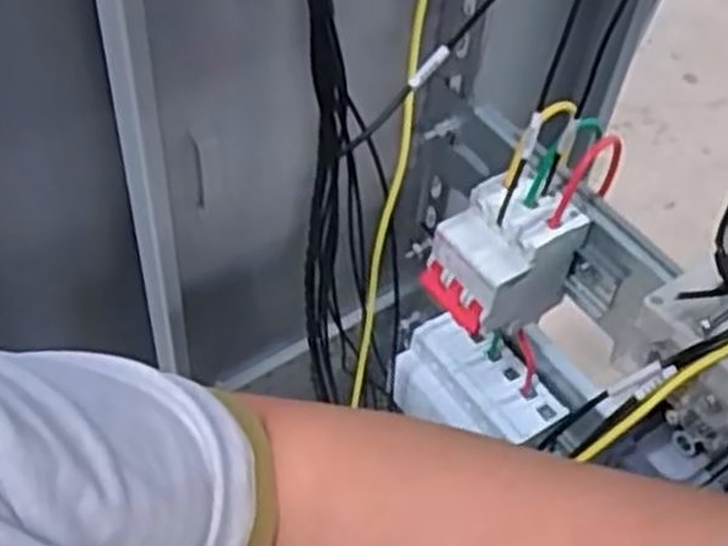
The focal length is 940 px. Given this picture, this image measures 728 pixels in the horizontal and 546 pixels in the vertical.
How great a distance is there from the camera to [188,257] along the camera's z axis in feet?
1.893

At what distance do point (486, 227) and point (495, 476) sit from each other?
228 mm

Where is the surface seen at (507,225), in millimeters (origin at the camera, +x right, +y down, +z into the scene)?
(78, -26, 514)

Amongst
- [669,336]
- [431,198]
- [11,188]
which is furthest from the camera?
[431,198]

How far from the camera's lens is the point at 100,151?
1.798 feet

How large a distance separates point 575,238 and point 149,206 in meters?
0.240

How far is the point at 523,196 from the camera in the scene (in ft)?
1.703

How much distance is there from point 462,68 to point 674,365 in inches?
10.75

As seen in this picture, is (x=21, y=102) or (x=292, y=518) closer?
(x=292, y=518)

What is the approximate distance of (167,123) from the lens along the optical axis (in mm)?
502

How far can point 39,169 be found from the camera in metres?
0.543

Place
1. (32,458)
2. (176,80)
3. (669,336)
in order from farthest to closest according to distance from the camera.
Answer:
(176,80) → (669,336) → (32,458)

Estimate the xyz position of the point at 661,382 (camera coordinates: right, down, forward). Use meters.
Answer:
(0.119, 0.044, 0.377)

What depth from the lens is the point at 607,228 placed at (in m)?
0.528

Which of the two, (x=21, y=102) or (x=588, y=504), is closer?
(x=588, y=504)

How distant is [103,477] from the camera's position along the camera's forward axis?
0.927 feet

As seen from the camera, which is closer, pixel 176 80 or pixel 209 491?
pixel 209 491

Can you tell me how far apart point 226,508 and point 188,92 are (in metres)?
0.248

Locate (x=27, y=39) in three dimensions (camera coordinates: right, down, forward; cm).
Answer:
(-16.8, -11.6, 47.4)

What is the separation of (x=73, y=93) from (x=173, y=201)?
0.079 meters

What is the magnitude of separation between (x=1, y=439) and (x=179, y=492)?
7.8 centimetres

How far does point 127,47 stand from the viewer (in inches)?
18.00

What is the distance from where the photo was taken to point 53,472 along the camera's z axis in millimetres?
262
